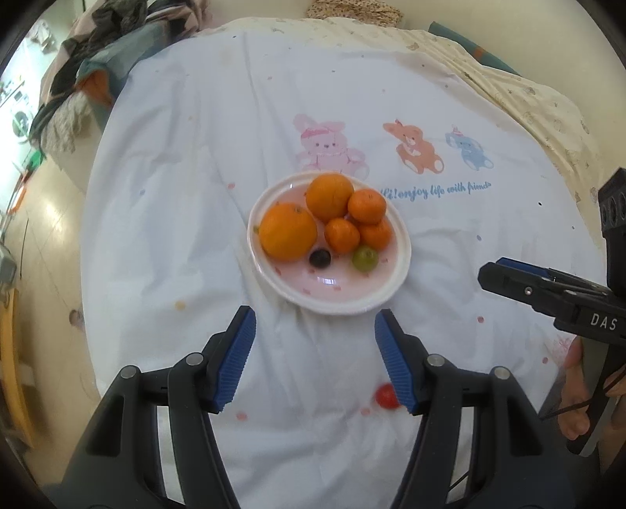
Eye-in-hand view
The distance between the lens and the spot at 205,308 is 217 mm.
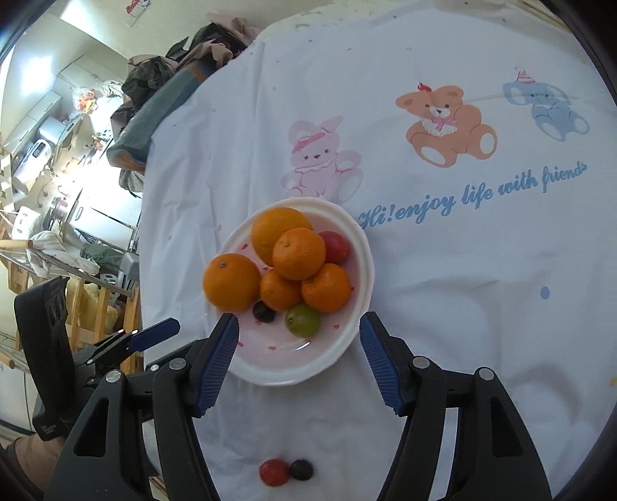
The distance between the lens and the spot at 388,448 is 132 mm.
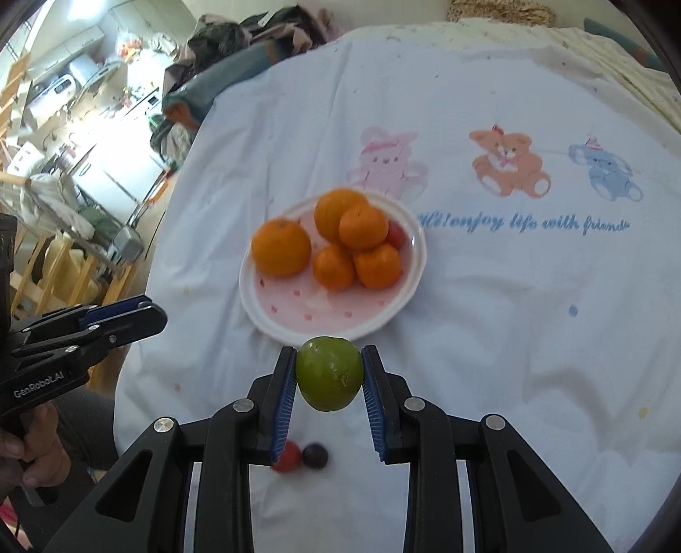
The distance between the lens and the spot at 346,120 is 406 mm.
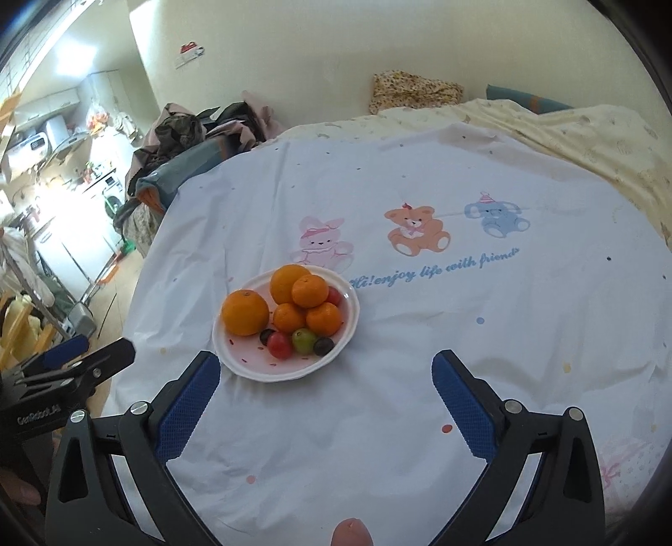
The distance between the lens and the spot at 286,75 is 1182 mm.
